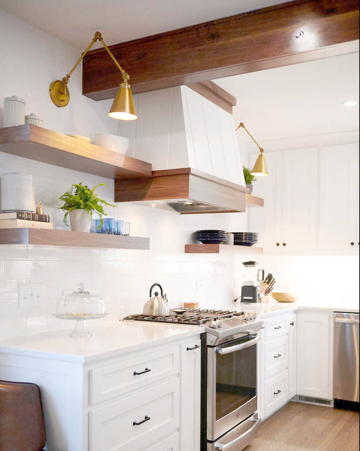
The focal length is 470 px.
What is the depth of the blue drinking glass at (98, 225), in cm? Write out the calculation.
Endpoints: (99, 219), (99, 233)
Real span ≈ 8.1 cm
Span in the image = 233 - 219 = 14 px
Distance = focal length * real span / span in the image = 470 * 8.1 / 14 = 271.9 cm
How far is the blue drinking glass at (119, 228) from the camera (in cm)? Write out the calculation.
Endpoints: (119, 220), (117, 234)
Real span ≈ 8.7 cm
Span in the image = sqrt((119 - 117)^2 + (234 - 220)^2) = 14 px
Distance = focal length * real span / span in the image = 470 * 8.7 / 14 = 292.1 cm
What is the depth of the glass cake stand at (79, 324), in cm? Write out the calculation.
Endpoints: (54, 316), (107, 314)
Real span ≈ 28.4 cm
Span in the image = sqrt((107 - 54)^2 + (316 - 314)^2) = 53 px
Distance = focal length * real span / span in the image = 470 * 28.4 / 53 = 251.8 cm
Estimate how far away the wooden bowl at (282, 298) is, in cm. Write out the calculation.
Endpoints: (271, 297), (297, 298)
Real span ≈ 26.1 cm
Span in the image = sqrt((297 - 271)^2 + (298 - 297)^2) = 26 px
Distance = focal length * real span / span in the image = 470 * 26.1 / 26 = 471.8 cm
